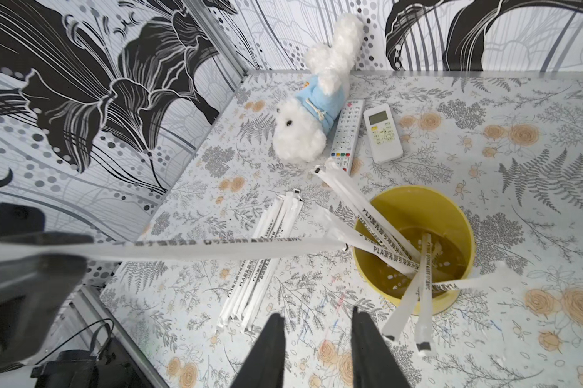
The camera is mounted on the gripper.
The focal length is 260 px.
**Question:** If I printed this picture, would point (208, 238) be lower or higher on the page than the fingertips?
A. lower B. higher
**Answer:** B. higher

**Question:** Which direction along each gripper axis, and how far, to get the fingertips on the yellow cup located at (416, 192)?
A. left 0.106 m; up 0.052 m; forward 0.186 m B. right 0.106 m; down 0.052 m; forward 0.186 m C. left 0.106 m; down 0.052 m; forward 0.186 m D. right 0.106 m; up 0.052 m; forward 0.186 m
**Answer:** B. right 0.106 m; down 0.052 m; forward 0.186 m

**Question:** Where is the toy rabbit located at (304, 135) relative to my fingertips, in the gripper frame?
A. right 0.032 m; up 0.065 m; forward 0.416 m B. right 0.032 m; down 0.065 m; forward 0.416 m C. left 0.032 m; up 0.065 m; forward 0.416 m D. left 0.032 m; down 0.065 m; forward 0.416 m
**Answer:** D. left 0.032 m; down 0.065 m; forward 0.416 m

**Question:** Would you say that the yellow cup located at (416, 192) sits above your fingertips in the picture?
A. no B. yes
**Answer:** B. yes

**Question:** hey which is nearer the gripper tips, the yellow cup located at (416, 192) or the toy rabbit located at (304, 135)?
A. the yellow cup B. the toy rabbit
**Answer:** A. the yellow cup

